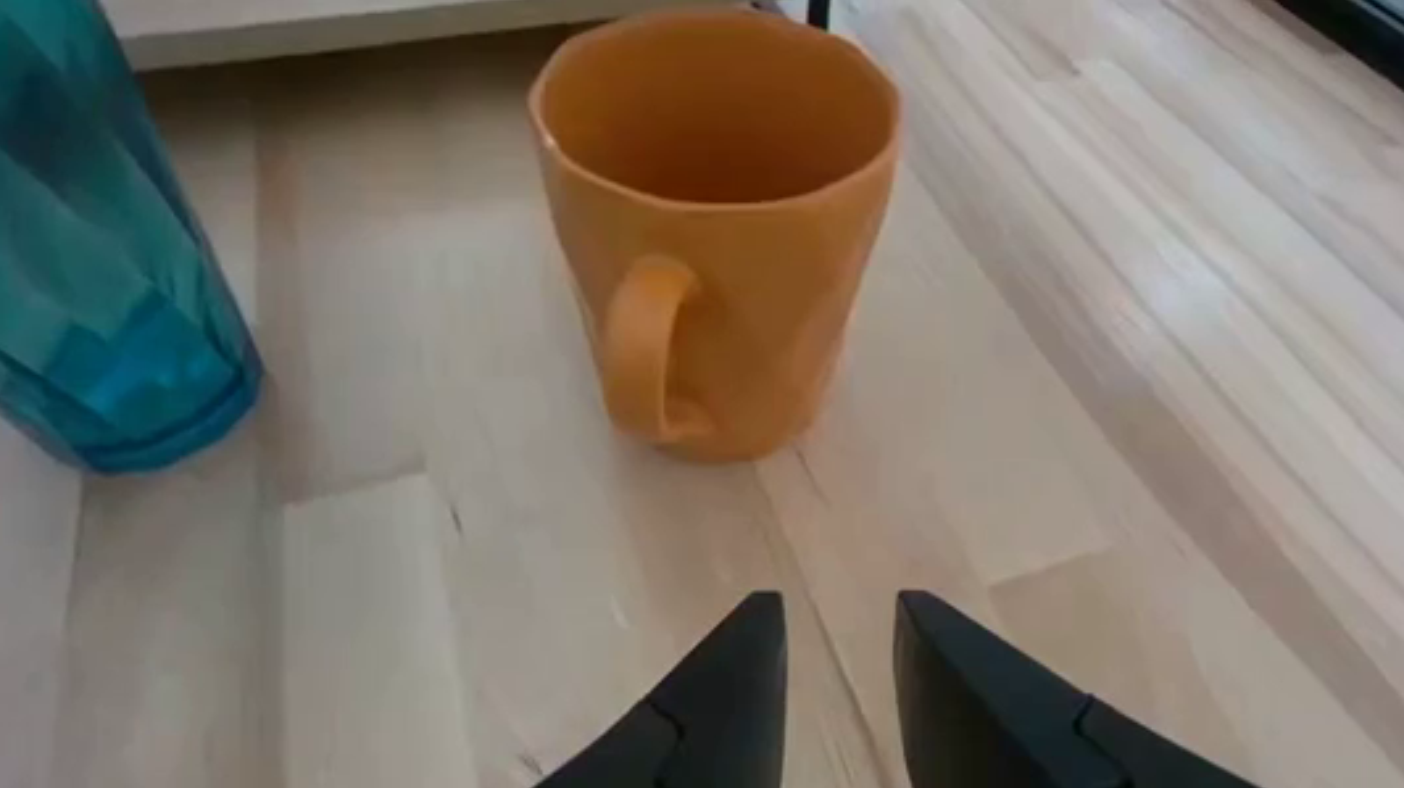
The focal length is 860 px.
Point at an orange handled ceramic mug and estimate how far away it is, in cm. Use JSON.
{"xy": [715, 114], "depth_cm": 23.5}
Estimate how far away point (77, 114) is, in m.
0.183
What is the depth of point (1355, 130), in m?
0.395
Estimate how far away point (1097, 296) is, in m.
0.312
